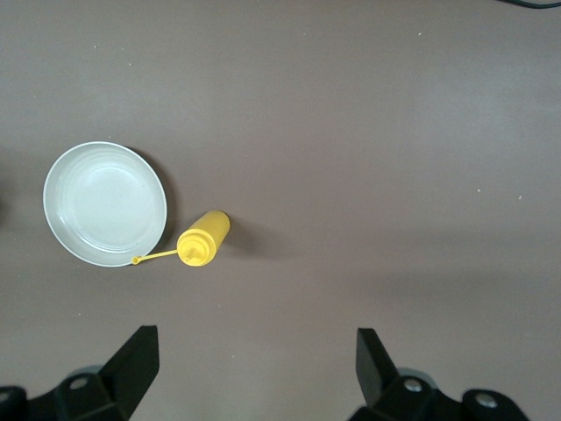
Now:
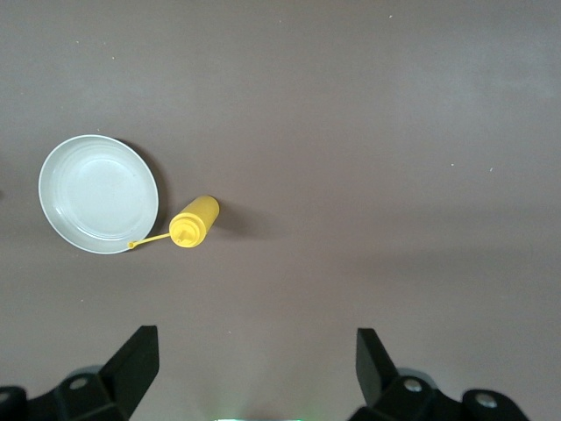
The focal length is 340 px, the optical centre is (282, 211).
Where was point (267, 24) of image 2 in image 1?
[291, 36]
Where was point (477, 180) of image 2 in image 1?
[504, 207]
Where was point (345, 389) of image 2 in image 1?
out of view
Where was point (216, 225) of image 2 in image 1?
[225, 243]
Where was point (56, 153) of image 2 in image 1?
[64, 158]
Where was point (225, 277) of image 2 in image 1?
[232, 298]
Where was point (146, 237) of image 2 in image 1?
[152, 252]
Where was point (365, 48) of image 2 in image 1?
[392, 65]
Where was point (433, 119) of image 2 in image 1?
[460, 142]
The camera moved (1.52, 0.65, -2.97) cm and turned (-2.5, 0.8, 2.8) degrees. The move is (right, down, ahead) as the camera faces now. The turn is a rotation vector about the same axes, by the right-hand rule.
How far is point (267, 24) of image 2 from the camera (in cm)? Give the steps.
Same point in image 1: (291, 36)
Lens distortion: small
With the camera's turn undone = (291, 36) rotated by (2.5, -0.8, -2.8) degrees = (277, 17)
Shift in x = 277 - 267 = 10 px
Pixels from centre = 277 - 282 = -5 px
Depth = (focal length * move right - pixels from centre * move ahead) / shift = (340 * 1.52 - (-5) * (-2.97)) / 10 = (516.8 - 14.85) / 10 = 501.95 / 10 = 50.2 cm
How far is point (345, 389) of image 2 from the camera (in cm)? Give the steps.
Same point in image 1: out of view, so can't triangulate
Depth: about 64.9 cm
